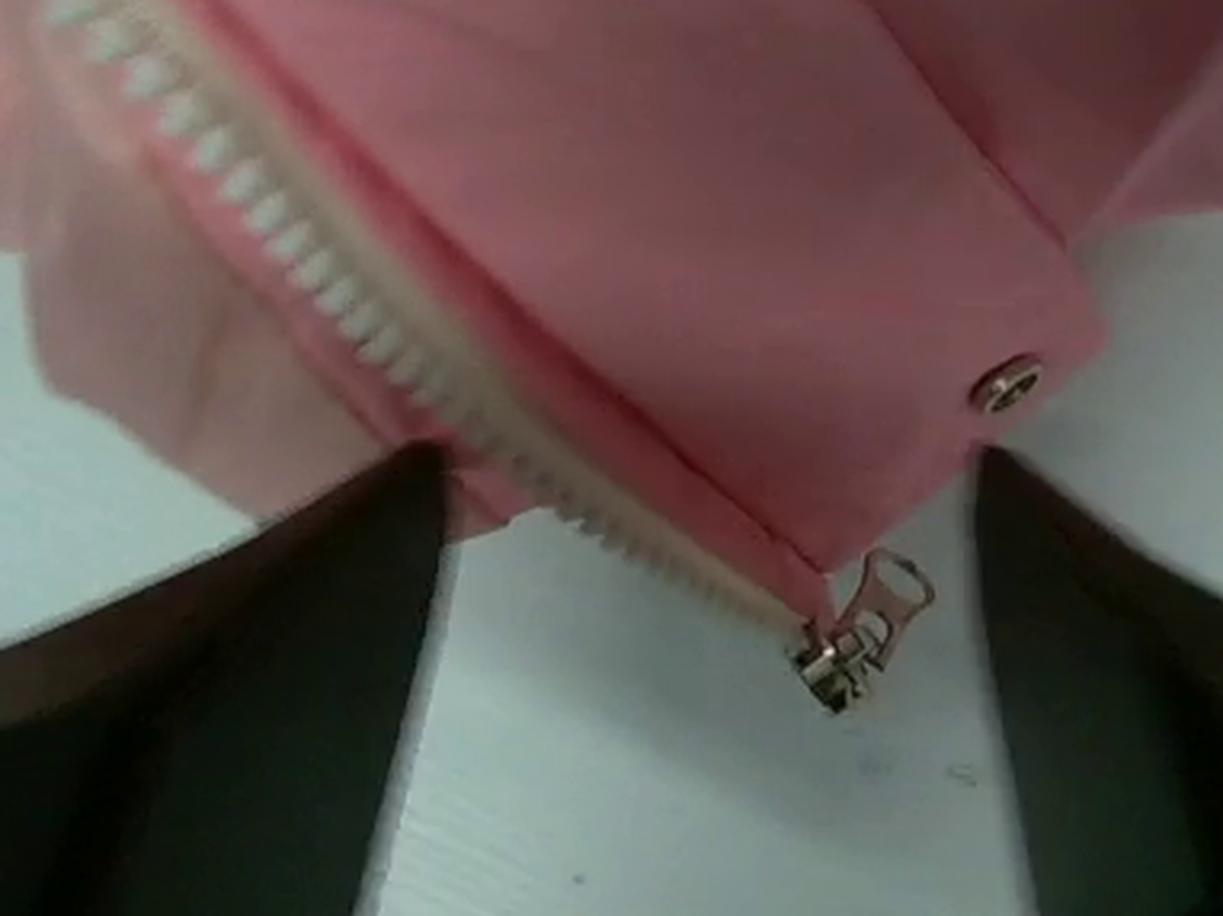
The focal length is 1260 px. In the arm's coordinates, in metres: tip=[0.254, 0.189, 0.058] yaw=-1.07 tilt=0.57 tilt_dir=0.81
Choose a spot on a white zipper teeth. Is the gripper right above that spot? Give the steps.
White zipper teeth: pixel (123, 11)
Spot straight below the gripper: (706, 475)
Gap right in the picture: about -0.034 m
Gap up in the picture: about 0.057 m
Picture right, in the arm's axes = (cos(yaw), sin(yaw)) = (cos(-1.07), sin(-1.07)) = (0.480, -0.877)
Picture up, in the arm's axes = (-sin(yaw), cos(yaw)) = (0.877, 0.480)
Move = gap right * picture right + gap up * picture up = -0.034 * (0.480, -0.877) + 0.057 * (0.877, 0.480) = (0.034, 0.057) m
New position = tip + move = (0.254, 0.189) + (0.034, 0.057) = (0.288, 0.246) m
Length of the move = sqrt(0.034^2 + 0.057^2) = 0.066 m
Lined up (within 0.02 m)? 0.066 >= 0.02, so no
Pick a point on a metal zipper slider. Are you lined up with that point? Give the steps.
Metal zipper slider: pixel (898, 587)
Spot straight below the gripper: (706, 475)
Gap right in the picture: about 0.020 m
Gap up in the picture: about -0.041 m
Picture right, in the arm's axes = (cos(yaw), sin(yaw)) = (cos(-1.07), sin(-1.07)) = (0.480, -0.877)
Picture up, in the arm's axes = (-sin(yaw), cos(yaw)) = (0.877, 0.480)
Move = gap right * picture right + gap up * picture up = 0.020 * (0.480, -0.877) + (-0.041) * (0.877, 0.480) = (-0.026, -0.037) m
New position = tip + move = (0.254, 0.189) + (-0.026, -0.037) = (0.228, 0.152) m
Length of the move = sqrt((-0.026)^2 + (-0.037)^2) = 0.045 m
Lined up (within 0.02 m)? 0.045 >= 0.02, so no
